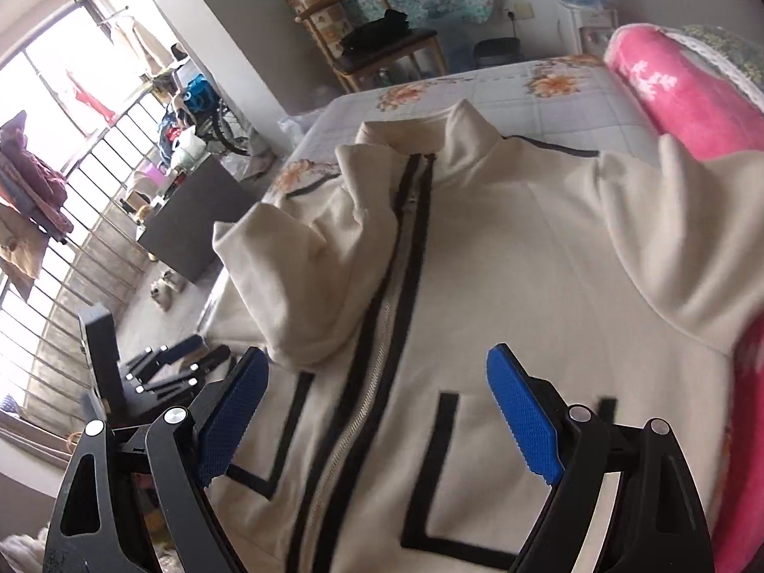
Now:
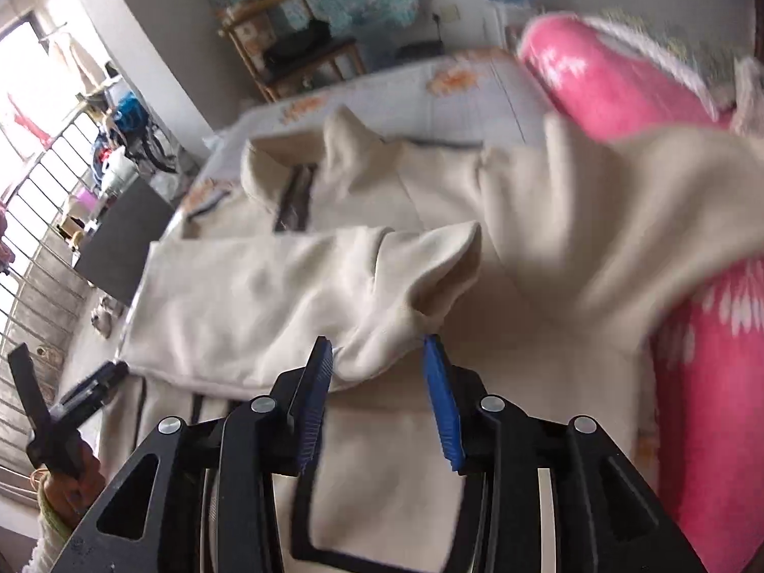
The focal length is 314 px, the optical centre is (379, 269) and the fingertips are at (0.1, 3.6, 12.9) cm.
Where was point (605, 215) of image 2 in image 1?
[706, 231]
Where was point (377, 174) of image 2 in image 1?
[499, 169]
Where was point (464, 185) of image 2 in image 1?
[585, 189]
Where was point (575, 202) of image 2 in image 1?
[685, 217]
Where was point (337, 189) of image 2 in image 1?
[459, 180]
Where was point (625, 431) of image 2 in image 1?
[717, 423]
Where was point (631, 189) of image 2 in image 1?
[726, 209]
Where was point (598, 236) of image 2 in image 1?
[701, 249]
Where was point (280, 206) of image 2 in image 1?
[396, 193]
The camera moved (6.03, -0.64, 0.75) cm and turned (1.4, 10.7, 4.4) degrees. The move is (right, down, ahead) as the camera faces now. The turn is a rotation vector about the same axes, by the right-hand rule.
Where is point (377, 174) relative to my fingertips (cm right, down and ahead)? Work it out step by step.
In image 1: (499, 169)
Lens distortion: too large to triangulate
Depth by eye ≈ 30.4 cm
Right of the camera ≈ -0.2 cm
Down from the camera ≈ -9.6 cm
From the fingertips = (right, down, depth) - fingertips = (-0.2, -9.6, 30.4) - (0.1, 3.6, 12.9) = (-0.3, -13.2, 17.5) cm
Between the fingers? no
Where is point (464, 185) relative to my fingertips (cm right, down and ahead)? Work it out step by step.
In image 1: (585, 189)
Lens distortion: too large to triangulate
Depth by eye ≈ 26.6 cm
Right of the camera ≈ 7.6 cm
Down from the camera ≈ -7.5 cm
From the fingertips = (right, down, depth) - fingertips = (7.6, -7.5, 26.6) - (0.1, 3.6, 12.9) = (7.5, -11.1, 13.7) cm
Between the fingers? no
